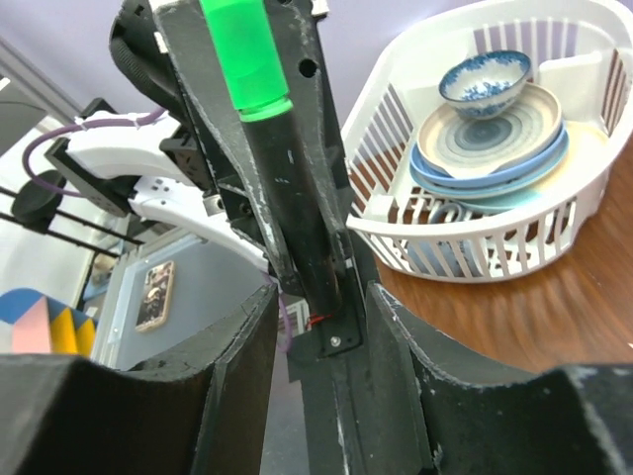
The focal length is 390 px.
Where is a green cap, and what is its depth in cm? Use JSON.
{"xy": [238, 22], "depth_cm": 9.7}
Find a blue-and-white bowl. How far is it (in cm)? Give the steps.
Pixel: (485, 84)
Edge pixels: (452, 106), (527, 56)
Size in the image = √((527 − 452)² + (106 − 56)²) = 90 px
Real size ≈ 12.1 cm
Depth = focal length × real size ÷ size in the image = 390 × 12.1 ÷ 90 = 52.4 cm
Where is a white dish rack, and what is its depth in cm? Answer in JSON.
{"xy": [577, 42], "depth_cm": 50.1}
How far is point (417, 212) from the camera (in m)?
0.546
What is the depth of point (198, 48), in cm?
15.6
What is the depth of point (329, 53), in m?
0.625
